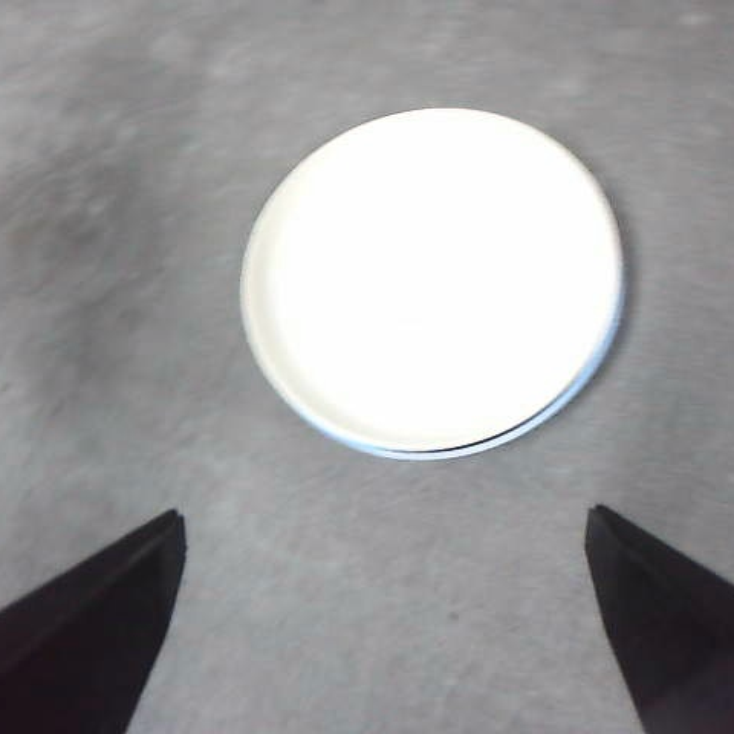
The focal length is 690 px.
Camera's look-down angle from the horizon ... 64°
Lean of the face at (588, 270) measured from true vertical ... 56°
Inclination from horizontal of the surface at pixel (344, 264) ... 11°
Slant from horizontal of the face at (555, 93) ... 0°
